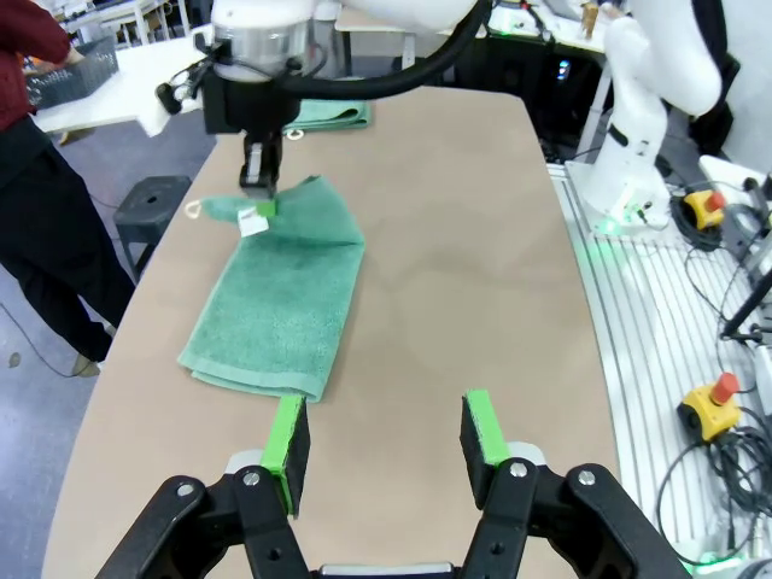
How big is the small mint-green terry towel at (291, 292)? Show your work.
Real size ≈ 25.0 cm
Edges: (243, 390), (340, 197)
Size in pixels = sqrt((340 - 243)^2 + (390 - 197)^2) = 216 px
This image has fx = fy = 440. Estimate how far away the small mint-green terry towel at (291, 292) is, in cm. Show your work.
Distance from the camera = focal length * real size / size in pixels = 440 * 25.0 / 216 = 50.9 cm
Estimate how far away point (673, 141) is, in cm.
253.4
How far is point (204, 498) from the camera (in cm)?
9.0
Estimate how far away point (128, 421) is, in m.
0.419
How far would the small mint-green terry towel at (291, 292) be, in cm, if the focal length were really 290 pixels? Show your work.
Distance from the camera = focal length * real size / size in pixels = 290 * 25.0 / 216 = 33.6 cm
